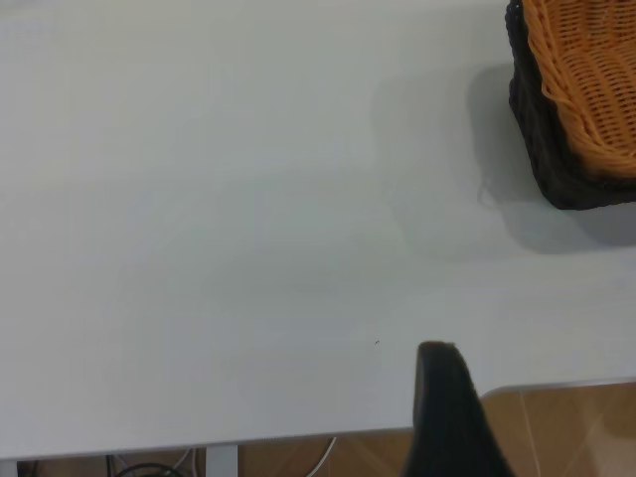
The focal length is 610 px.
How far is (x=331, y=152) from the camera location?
55.6 cm

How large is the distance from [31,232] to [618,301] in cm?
48.9

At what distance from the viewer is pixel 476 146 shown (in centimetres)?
55.9

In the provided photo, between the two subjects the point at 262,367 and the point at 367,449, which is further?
the point at 367,449

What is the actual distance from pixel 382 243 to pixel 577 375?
0.600ft

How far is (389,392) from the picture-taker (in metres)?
0.47

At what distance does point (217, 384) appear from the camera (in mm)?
467

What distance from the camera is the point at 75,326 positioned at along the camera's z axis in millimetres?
485

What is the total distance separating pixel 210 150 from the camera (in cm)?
55.6

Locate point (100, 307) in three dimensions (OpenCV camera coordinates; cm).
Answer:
(-17.9, 5.0, 49.2)

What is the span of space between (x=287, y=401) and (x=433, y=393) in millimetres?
373

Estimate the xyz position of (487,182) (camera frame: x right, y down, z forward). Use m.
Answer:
(0.145, -0.057, 0.543)

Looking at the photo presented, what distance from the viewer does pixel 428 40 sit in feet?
2.01

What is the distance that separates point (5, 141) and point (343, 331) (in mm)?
353

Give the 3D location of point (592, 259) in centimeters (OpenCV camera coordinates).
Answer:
(22.3, 1.2, 51.2)

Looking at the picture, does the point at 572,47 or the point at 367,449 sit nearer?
the point at 572,47

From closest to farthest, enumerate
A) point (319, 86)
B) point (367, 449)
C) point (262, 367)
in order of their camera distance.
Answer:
1. point (262, 367)
2. point (319, 86)
3. point (367, 449)

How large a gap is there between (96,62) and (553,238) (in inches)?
17.97

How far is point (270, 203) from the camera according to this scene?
53.3cm

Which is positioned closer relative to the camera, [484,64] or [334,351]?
[334,351]

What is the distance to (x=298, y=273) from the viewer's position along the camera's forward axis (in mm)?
506

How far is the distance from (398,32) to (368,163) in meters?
0.16

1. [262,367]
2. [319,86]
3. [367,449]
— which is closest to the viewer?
[262,367]
